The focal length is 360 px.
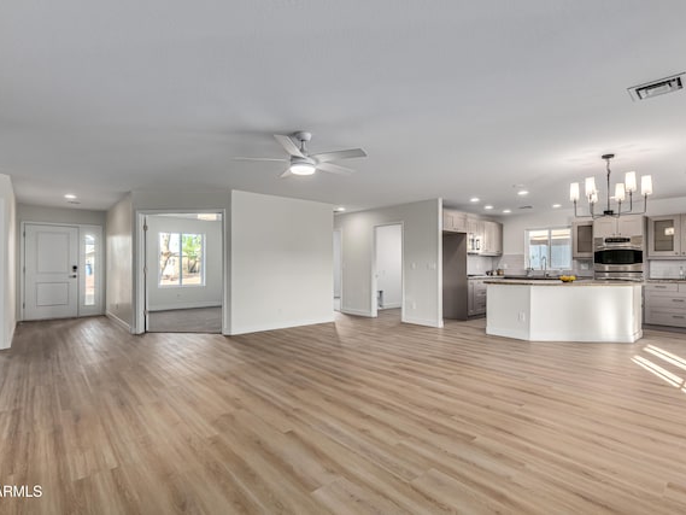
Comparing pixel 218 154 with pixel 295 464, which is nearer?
pixel 295 464

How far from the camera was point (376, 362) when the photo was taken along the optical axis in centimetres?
455

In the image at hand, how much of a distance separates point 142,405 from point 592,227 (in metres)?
8.89

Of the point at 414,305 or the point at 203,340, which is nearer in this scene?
the point at 203,340

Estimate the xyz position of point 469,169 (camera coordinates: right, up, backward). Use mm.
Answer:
(1700, 1182, -4911)

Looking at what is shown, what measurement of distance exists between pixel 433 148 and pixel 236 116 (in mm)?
2113

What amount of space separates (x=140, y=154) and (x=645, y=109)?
4.99 metres

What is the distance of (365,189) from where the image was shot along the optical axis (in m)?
6.23

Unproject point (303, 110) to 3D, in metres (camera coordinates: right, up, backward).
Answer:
(-0.33, 1.21, -3.00)

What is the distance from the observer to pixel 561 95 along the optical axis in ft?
9.01

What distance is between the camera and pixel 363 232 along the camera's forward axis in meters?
8.58

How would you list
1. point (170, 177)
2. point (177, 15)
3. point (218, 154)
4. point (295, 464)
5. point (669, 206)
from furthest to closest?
point (669, 206), point (170, 177), point (218, 154), point (295, 464), point (177, 15)

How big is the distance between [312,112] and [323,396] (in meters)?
2.53

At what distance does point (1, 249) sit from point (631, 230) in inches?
432

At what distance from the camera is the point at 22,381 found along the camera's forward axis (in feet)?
12.5

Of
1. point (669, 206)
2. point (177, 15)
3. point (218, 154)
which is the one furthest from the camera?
point (669, 206)

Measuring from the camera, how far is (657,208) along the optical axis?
7381 mm

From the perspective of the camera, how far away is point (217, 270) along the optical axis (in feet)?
34.4

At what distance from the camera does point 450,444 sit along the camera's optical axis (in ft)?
8.14

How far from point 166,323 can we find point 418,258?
5.32 meters

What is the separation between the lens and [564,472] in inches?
85.0

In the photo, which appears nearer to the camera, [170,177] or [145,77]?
[145,77]

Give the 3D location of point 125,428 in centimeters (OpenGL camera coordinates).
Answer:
(-164, -129, -274)
